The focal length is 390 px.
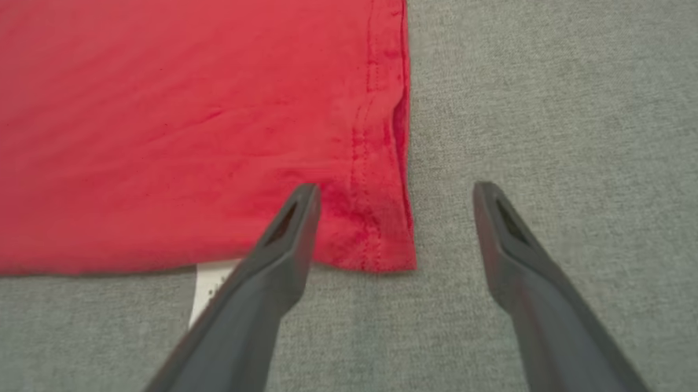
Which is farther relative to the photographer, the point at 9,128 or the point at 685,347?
the point at 9,128

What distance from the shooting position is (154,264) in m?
0.154

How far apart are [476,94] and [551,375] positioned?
11.8cm

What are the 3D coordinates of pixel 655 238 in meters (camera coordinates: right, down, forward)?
(0.097, 0.014, 0.116)

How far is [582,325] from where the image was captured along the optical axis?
0.062 metres

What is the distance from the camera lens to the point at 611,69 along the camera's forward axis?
145 millimetres

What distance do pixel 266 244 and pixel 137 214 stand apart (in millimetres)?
101

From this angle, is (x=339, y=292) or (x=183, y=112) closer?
(x=339, y=292)

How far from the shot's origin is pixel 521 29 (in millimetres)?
166

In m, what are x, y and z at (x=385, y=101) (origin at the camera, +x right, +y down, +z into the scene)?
(0.015, -0.038, 0.153)

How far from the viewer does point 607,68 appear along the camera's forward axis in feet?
0.478

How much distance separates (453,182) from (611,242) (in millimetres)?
54

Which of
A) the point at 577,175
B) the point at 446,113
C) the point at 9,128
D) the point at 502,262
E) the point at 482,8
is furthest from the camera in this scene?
the point at 9,128

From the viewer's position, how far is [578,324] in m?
0.063

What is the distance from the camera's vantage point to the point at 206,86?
193 millimetres

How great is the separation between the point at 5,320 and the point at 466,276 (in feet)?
0.595

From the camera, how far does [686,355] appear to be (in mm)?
104

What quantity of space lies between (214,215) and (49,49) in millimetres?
201

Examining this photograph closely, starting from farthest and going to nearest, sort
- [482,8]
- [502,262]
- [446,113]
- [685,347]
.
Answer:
[482,8] > [446,113] > [685,347] > [502,262]

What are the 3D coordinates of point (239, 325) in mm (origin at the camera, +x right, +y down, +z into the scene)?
(-19, 23, 72)

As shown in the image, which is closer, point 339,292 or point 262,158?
point 339,292

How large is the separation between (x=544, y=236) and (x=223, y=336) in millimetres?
102

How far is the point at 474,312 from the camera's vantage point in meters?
0.122
